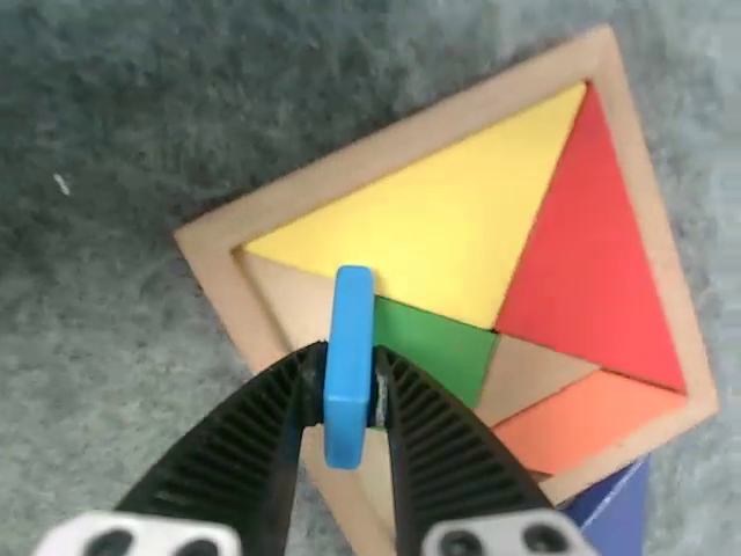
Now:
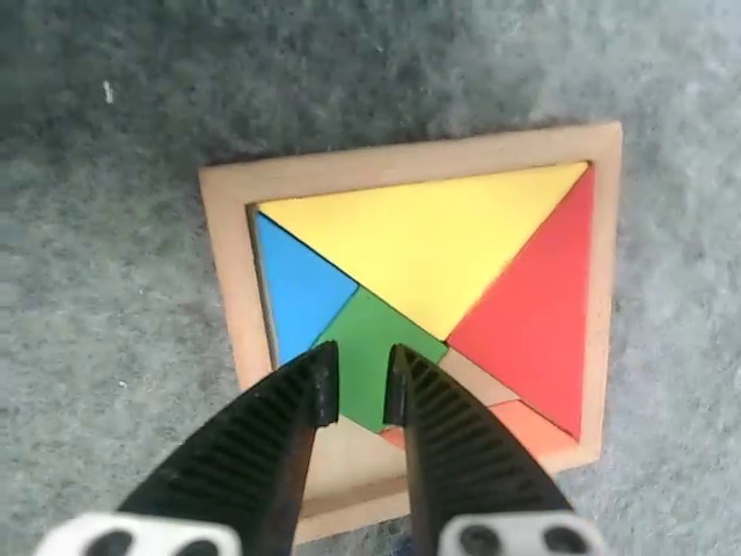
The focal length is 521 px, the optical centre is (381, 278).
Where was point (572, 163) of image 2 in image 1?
[567, 90]
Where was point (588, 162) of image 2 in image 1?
[586, 82]
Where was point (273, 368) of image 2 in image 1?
hidden
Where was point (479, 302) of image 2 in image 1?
[513, 275]
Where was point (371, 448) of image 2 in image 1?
hidden
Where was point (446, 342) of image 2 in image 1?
[494, 329]
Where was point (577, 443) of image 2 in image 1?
[686, 398]
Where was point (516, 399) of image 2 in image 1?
[599, 369]
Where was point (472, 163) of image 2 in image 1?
[453, 129]
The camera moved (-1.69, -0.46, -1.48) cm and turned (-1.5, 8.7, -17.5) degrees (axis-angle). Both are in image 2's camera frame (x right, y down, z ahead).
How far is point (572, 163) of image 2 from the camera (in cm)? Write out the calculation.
Match in image 1: (567, 90)
Lens distortion: small
With the camera's turn undone = (567, 90) rotated by (1.5, -8.7, 17.5) degrees = (531, 135)
Disparity in x = 531 − 572 = -41 px
Pixels from centre = 531 − 381 = 150 px
Depth = (focal length × move right − pixels from centre × move ahead) / disparity = (521 × (-1.69) − 150 × (-1.48)) / (-41) = (-880.49 − (-222)) / (-41) = -658.49 / (-41) = 16.1 cm
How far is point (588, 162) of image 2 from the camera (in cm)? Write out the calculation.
Match in image 1: (586, 82)
Lens distortion: small
With the camera's turn undone = (586, 82) rotated by (1.5, -8.7, 17.5) degrees = (550, 134)
Disparity in x = 550 − 588 = -38 px
Pixels from centre = 550 − 381 = 169 px
Depth = (focal length × move right − pixels from centre × move ahead) / disparity = (521 × (-1.69) − 169 × (-1.48)) / (-38) = (-880.49 − (-250.12)) / (-38) = -630.37 / (-38) = 16.6 cm
